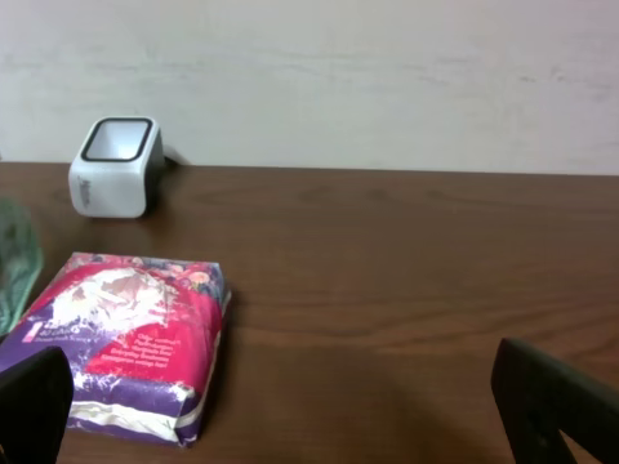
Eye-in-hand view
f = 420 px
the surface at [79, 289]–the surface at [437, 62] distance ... 48.2 cm
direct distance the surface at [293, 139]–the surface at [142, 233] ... 25.1 cm
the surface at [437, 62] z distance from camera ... 53.5 cm
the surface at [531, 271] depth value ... 41.4 cm
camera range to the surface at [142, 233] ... 44.6 cm
